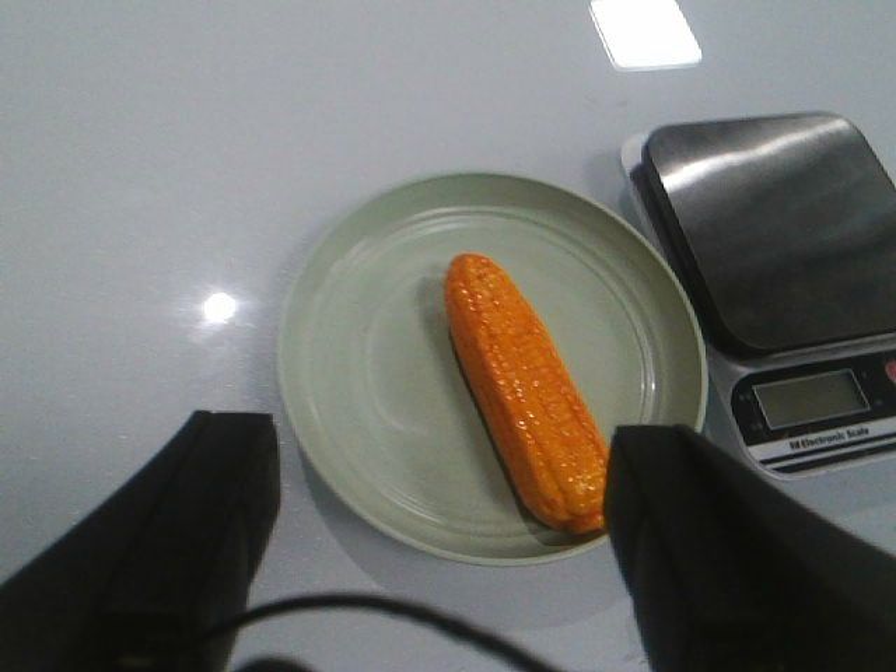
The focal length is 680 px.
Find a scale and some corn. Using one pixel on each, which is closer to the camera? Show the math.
Scale: pixel (784, 268), depth ≈ 34.3 cm
Corn: pixel (521, 385), depth ≈ 28.8 cm
Comparison: 28.8 < 34.3
Closer to the camera: corn
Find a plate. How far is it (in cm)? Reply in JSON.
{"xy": [366, 364], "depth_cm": 32.2}
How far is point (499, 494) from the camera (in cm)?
30.1
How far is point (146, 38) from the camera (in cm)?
41.8
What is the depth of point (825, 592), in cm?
7.0
